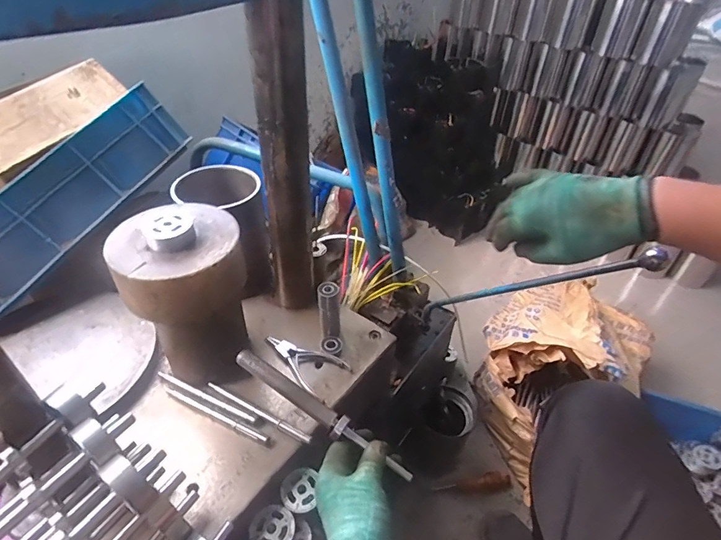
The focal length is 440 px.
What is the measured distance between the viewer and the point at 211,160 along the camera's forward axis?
961 millimetres

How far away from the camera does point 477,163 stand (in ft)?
5.64

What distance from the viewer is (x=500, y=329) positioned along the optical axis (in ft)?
3.50

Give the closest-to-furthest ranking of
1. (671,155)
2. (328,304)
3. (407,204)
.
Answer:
1. (328,304)
2. (671,155)
3. (407,204)

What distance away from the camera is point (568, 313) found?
1093mm

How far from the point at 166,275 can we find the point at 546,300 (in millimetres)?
959

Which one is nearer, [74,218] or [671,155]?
[74,218]

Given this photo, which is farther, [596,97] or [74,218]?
[596,97]

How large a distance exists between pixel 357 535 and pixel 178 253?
34.6cm

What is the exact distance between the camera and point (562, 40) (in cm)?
141.3

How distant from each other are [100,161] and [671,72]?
152.0cm

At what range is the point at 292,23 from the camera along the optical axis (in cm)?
46.9

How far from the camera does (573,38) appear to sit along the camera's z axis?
139.3cm

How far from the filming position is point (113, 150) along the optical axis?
2.267ft

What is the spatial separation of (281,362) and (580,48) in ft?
4.34

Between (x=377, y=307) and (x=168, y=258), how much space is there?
0.45 metres

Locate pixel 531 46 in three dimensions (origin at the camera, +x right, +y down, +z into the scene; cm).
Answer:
(57.2, -74.8, 146.3)

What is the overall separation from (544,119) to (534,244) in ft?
4.14

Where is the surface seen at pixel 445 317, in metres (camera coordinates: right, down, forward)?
(0.193, 0.108, 0.998)

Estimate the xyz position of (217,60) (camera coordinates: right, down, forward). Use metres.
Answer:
(-0.356, -0.519, 1.087)

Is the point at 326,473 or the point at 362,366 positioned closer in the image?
the point at 326,473

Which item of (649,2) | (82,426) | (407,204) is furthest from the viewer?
(407,204)

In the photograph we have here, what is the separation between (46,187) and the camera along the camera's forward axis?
0.64m
